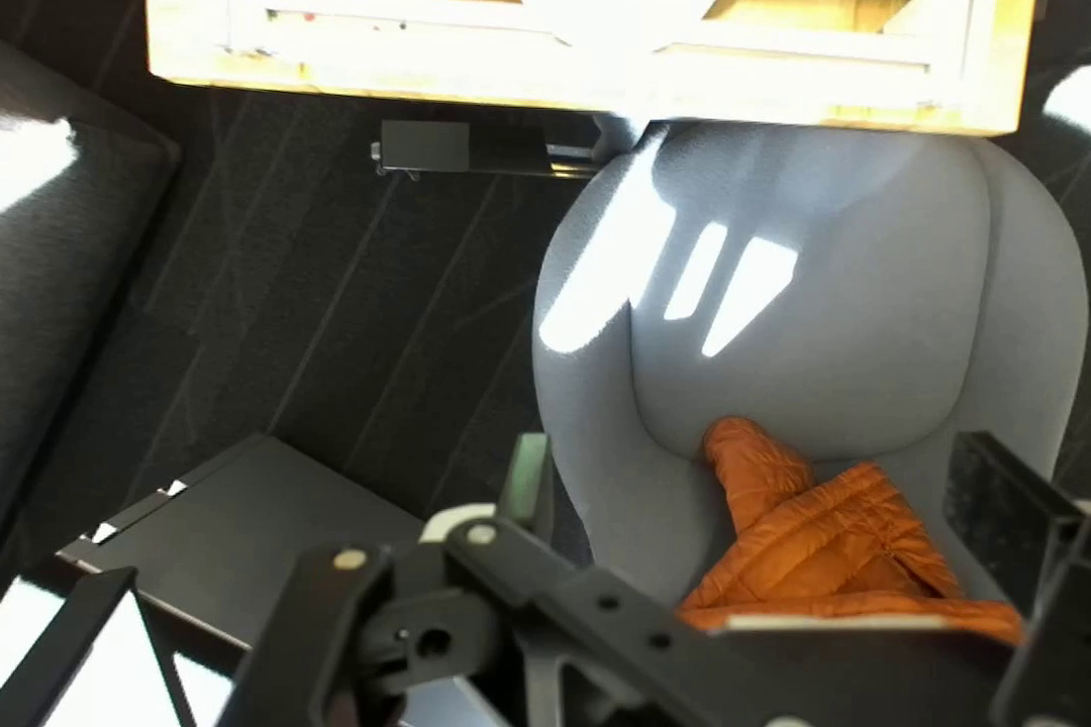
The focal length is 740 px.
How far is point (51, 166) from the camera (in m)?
1.009
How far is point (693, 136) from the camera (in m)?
0.896
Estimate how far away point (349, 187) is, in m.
1.261
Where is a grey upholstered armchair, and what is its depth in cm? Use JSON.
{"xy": [820, 304], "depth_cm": 94.1}
